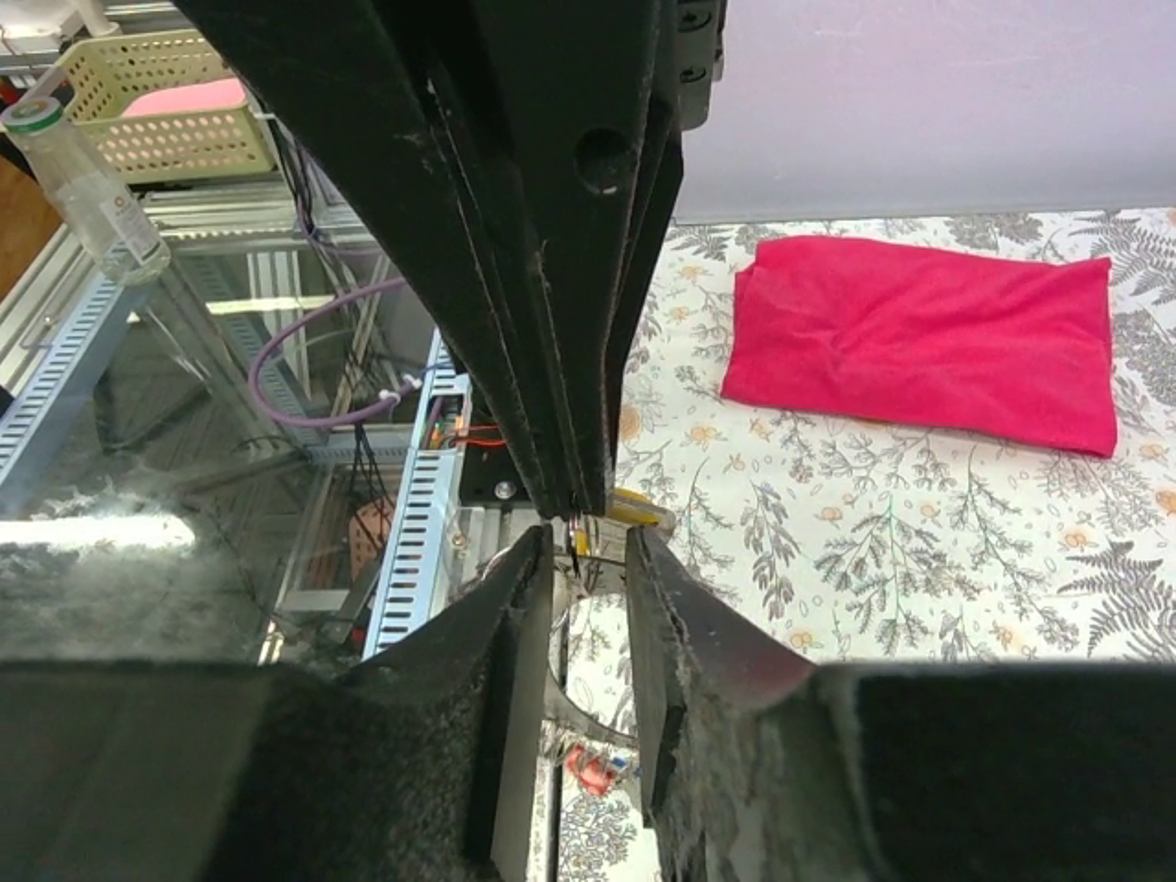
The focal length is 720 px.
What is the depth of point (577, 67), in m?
0.082
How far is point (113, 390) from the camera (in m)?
0.636
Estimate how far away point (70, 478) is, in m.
0.578
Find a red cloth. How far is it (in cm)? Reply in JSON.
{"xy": [928, 331], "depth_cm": 58.7}
